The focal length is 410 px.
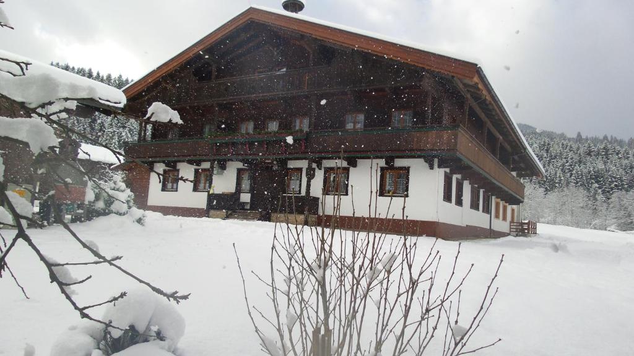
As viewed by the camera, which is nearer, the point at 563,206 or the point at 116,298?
the point at 116,298

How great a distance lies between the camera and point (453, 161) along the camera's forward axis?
45.2ft

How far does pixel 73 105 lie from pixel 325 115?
14172 mm

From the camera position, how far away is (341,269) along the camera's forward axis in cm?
236

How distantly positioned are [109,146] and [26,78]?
61cm

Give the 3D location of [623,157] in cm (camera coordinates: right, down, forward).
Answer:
(4831, -318, 6519)

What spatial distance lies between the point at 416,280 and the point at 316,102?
14584 millimetres

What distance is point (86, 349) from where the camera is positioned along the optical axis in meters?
3.04

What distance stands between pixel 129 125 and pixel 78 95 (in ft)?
104

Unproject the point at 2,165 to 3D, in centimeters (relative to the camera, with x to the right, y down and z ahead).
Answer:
(-156, -6, 205)

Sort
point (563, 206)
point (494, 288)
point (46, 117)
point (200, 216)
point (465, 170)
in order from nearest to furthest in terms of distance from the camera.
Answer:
point (46, 117), point (494, 288), point (465, 170), point (200, 216), point (563, 206)

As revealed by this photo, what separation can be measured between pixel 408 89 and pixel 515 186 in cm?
1137

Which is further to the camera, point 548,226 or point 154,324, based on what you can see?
point 548,226

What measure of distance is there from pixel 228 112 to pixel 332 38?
676 cm

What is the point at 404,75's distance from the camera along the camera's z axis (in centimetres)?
1414

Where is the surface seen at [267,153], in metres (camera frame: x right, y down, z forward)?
(-1.93, -0.96, 16.17)

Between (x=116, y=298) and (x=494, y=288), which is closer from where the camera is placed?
(x=116, y=298)

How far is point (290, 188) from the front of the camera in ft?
54.6

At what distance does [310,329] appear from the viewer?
4.75 m

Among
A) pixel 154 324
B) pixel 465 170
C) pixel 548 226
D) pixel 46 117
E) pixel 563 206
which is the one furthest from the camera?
pixel 563 206

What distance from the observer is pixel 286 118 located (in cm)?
1772

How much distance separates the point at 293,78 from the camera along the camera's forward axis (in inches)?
641

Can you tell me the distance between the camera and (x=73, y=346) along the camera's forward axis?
3.00 m
